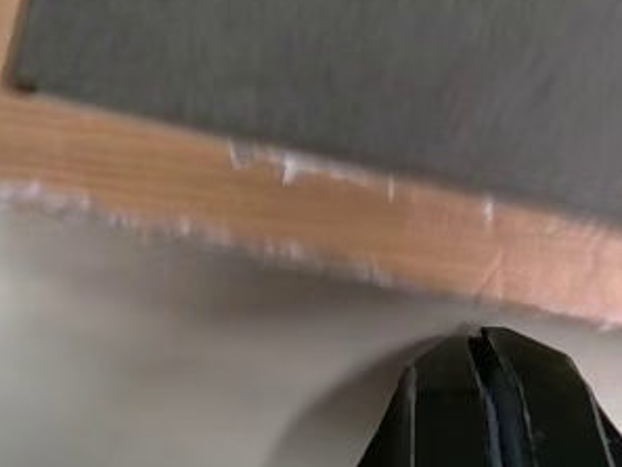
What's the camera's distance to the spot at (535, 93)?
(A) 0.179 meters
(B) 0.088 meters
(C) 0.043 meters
(B) 0.088 meters
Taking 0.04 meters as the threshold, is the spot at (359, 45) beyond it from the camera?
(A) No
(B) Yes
(B) Yes
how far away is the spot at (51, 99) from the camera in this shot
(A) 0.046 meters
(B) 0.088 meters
(B) 0.088 meters
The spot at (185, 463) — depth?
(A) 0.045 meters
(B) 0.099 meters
(B) 0.099 meters
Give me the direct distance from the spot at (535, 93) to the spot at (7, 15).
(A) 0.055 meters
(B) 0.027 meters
(A) 0.055 meters
